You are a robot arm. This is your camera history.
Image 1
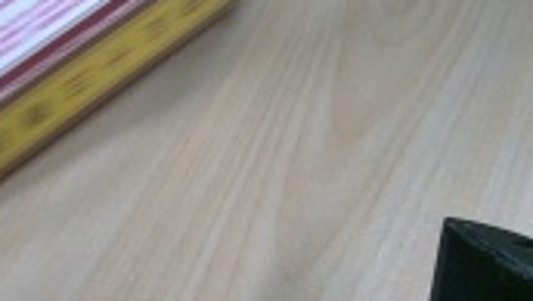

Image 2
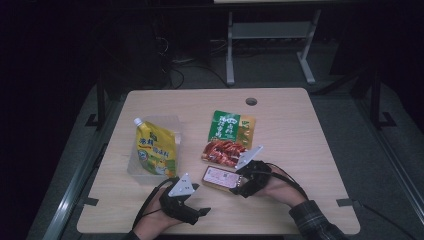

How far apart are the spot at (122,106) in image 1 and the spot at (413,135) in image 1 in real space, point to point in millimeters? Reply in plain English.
The 3D distance between the spot at (122,106) in image 1 and the spot at (413,135) in image 1 comes to 75 millimetres.
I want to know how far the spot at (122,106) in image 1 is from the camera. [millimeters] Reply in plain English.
As far as I can tell, the spot at (122,106) in image 1 is 169 millimetres from the camera.
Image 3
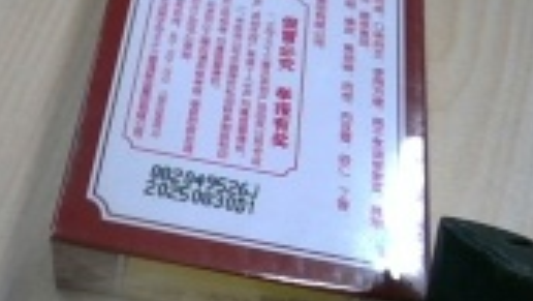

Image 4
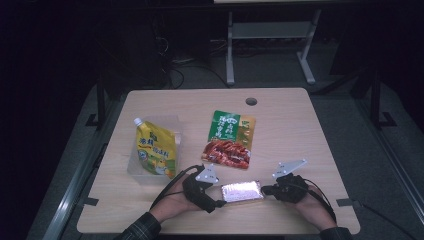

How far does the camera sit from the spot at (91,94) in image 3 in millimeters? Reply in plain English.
The spot at (91,94) in image 3 appears at a camera distance of 110 millimetres.
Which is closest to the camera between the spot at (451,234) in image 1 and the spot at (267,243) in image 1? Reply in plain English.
Out of the spot at (451,234) in image 1 and the spot at (267,243) in image 1, closest to the camera is the spot at (451,234) in image 1.
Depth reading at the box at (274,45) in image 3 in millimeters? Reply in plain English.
In camera coordinates, the box at (274,45) in image 3 has a depth of 123 millimetres.
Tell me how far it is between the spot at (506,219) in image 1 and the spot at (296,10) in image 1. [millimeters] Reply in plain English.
The distance separating the spot at (506,219) in image 1 and the spot at (296,10) in image 1 is roughly 79 millimetres.
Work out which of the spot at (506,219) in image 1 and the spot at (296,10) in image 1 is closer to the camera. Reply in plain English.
Of the spot at (506,219) in image 1 and the spot at (296,10) in image 1, the camera is closer to the spot at (506,219) in image 1.
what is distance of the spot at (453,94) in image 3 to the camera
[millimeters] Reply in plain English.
Seen from the camera, the spot at (453,94) in image 3 lies at a depth of 161 millimetres.
